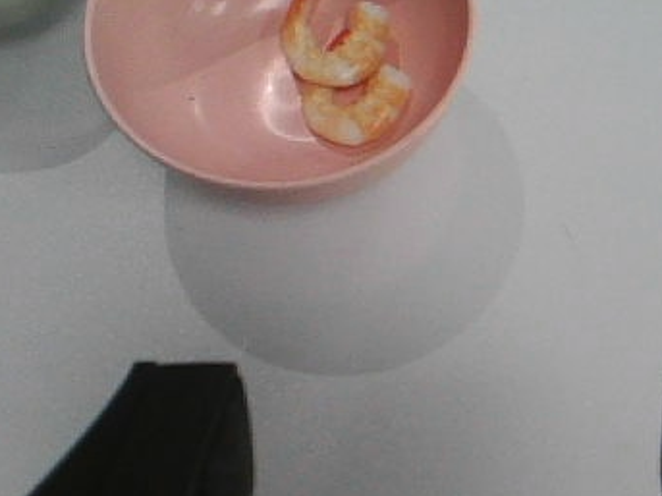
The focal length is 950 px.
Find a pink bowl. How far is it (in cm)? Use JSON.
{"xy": [192, 76], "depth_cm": 36.7}
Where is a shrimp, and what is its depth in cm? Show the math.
Position in the image: (350, 124)
Edges: (305, 121), (408, 95)
Size in the image = √((408 − 305)² + (121 − 95)²) = 106 px
Real size ≈ 4.1 cm
Distance = focal length × real size ÷ size in the image = 950 × 4.1 ÷ 106 = 36.7 cm
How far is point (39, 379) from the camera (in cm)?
33.5
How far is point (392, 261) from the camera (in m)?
0.356
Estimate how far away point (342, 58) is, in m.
0.366
